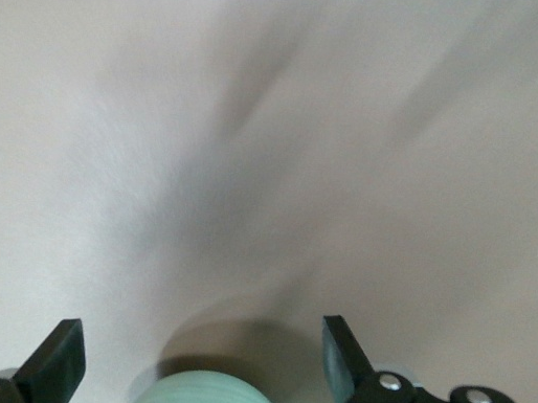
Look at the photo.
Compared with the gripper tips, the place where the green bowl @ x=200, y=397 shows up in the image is lower.
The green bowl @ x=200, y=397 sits 0.132 m from the gripper's fingertips.
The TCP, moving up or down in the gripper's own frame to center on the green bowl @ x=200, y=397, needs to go 0.097 m down.
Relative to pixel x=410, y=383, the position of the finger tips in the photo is higher.
